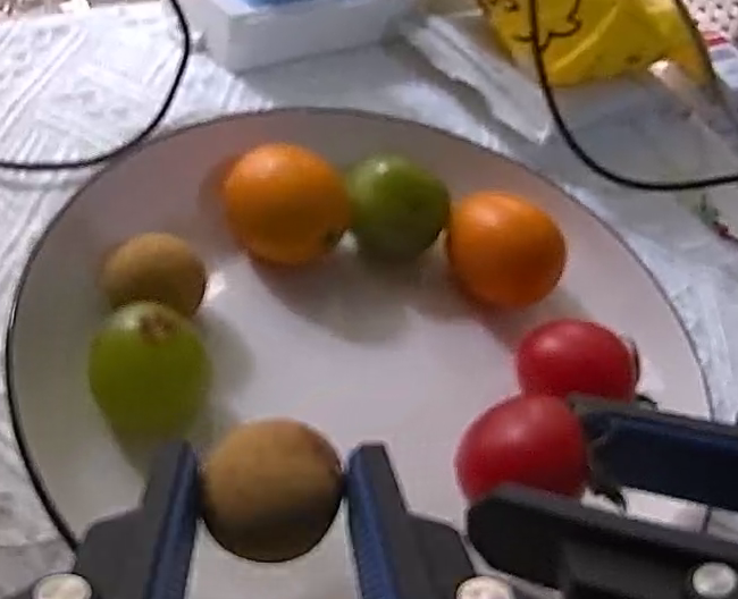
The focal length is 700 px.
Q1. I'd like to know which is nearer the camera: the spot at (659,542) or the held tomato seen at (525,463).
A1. the spot at (659,542)

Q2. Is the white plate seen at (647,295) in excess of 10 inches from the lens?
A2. no

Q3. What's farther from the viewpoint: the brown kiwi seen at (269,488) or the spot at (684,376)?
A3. the spot at (684,376)

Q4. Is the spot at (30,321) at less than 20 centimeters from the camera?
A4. yes

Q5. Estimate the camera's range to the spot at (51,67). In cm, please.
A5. approximately 24.9 centimeters

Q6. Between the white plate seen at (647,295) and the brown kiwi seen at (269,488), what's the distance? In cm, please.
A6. approximately 13.8 centimeters

